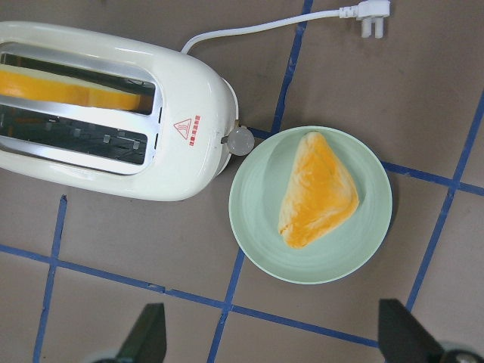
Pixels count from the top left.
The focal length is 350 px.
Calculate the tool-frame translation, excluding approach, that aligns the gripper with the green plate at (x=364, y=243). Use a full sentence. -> In the tool frame, pointing the fingers straight at the green plate at (x=364, y=243) calls for a shift of 141 mm right and 47 mm down.
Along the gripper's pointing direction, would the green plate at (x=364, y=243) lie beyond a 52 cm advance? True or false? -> false
